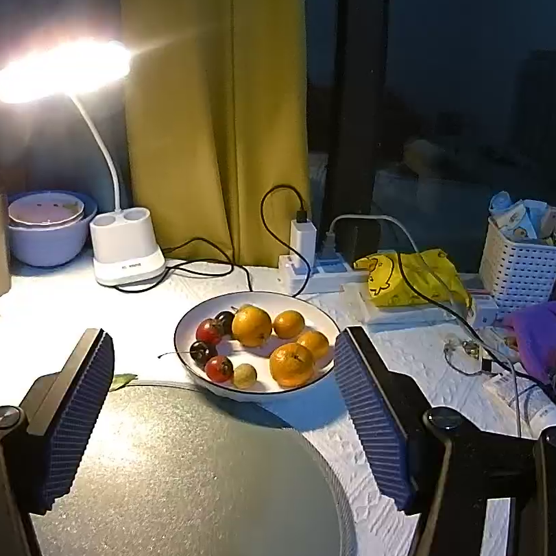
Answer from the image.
### I'm about to grab the orange at <292, 363>. How wide is it?
approximately 0.042 meters

